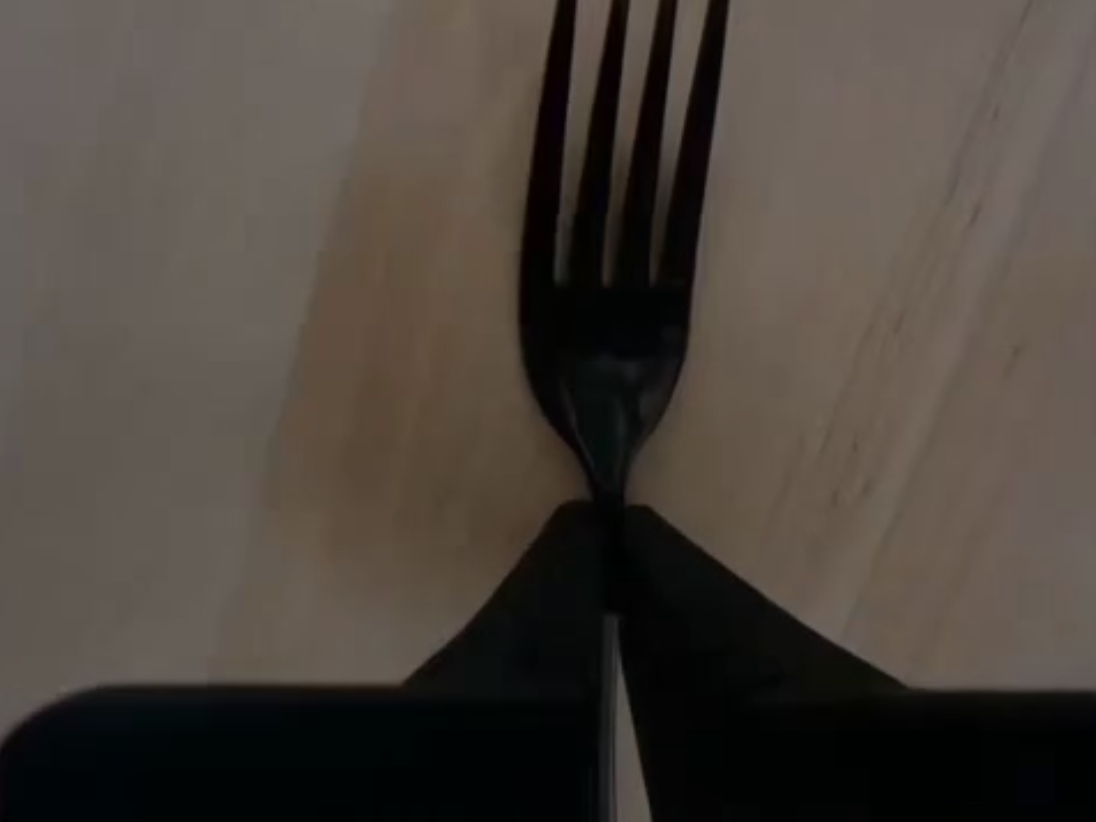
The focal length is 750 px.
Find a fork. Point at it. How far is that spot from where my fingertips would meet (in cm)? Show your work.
Where the fingertips would meet: pixel (613, 545), depth ≈ 11.0 cm
Fork: pixel (602, 325), depth ≈ 8.4 cm
Ahead = object depth − fingertip depth = 8.4 − 11.0 = -2.6 cm
Right of the fingertips ≈ -0.4 cm
Down from the fingertips ≈ -2.9 cm
Total distance = √(ahead² + right² + down²) = √((-2.6)² + (-0.4)² + (-2.9)²) = 3.9 cm
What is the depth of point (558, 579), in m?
0.078
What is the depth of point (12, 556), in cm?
8.4
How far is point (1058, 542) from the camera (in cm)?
9.6
